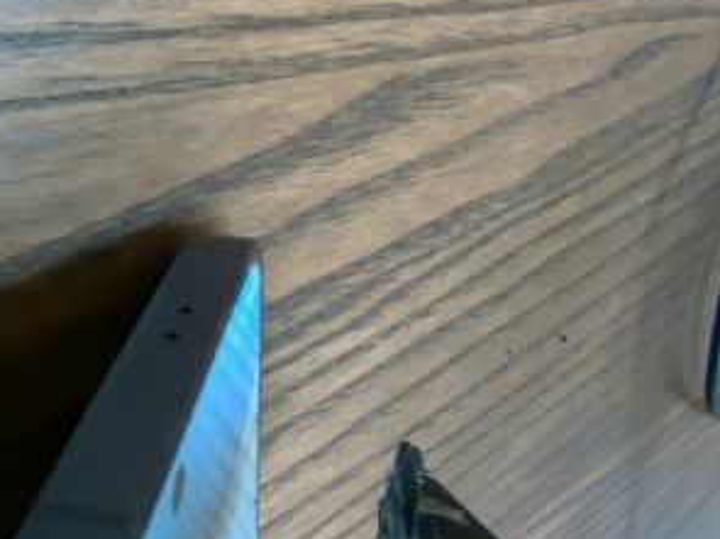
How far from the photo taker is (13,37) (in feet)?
0.220

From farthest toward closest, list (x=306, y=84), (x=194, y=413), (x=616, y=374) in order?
(x=616, y=374)
(x=306, y=84)
(x=194, y=413)

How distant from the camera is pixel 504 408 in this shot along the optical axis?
171 millimetres

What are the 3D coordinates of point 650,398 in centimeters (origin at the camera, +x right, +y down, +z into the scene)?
(8.2, 3.7, 24.2)

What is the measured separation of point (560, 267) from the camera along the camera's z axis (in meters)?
0.166

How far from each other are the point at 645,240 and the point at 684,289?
0.041 metres

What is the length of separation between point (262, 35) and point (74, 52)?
0.92 inches

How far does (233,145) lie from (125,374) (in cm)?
3.2

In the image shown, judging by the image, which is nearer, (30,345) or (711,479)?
(30,345)

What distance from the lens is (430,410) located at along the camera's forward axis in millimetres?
149

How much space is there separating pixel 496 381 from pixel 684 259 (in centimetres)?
8.2

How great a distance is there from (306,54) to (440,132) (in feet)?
0.105

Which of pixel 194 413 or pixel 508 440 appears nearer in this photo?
pixel 194 413

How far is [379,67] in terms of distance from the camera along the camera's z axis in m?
0.104

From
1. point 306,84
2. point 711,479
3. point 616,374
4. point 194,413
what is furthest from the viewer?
point 711,479

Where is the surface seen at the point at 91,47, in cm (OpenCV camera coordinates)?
(-2.6, -2.1, 7.3)

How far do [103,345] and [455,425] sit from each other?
0.087 m

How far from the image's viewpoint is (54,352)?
0.083 meters

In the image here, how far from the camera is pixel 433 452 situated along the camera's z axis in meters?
0.156

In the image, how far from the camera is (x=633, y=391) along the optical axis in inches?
8.96

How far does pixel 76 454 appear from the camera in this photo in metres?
0.063

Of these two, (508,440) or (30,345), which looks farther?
(508,440)

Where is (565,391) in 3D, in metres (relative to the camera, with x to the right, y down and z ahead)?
(0.046, 0.028, 0.192)
